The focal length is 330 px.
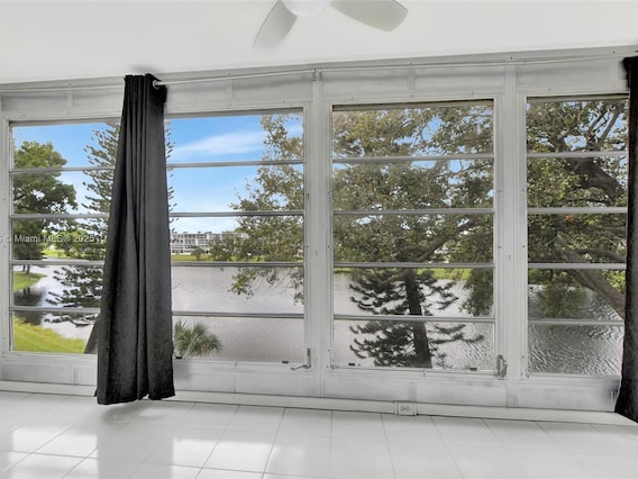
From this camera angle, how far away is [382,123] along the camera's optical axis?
2.53 m

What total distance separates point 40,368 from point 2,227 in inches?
48.5

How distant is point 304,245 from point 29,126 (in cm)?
262

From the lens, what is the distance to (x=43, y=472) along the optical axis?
1.73 metres

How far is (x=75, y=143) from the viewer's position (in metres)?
2.76

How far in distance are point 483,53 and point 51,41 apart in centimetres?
292

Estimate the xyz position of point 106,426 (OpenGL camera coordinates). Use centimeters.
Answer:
(-142, -125, -217)

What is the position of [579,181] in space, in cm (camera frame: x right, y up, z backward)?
(184, 41, -240)

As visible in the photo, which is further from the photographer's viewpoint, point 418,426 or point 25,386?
point 25,386

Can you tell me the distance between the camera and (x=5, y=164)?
9.06 feet

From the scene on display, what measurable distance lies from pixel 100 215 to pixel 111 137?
0.66 meters

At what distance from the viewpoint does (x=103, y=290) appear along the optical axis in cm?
237

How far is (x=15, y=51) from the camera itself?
223 cm

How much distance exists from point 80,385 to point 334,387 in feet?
6.79

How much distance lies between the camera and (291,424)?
2.24m

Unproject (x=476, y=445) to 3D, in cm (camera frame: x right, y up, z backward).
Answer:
(95, -125, -203)

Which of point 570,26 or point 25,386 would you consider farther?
point 25,386

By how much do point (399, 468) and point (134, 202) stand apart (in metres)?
2.43

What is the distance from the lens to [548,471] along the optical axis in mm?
1822

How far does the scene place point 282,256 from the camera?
8.45ft
